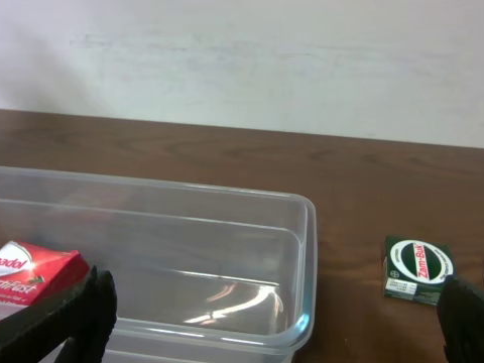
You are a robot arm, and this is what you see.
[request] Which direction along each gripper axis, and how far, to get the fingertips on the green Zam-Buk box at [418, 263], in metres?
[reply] right 0.130, down 0.124, forward 0.171
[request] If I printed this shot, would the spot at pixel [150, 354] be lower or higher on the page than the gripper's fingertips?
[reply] Lower.
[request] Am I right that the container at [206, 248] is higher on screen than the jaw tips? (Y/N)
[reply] Y.
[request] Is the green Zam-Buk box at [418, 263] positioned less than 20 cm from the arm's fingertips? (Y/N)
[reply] N.
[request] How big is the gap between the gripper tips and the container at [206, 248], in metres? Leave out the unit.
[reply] 0.225
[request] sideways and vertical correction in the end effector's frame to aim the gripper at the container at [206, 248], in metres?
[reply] left 0.067, down 0.115
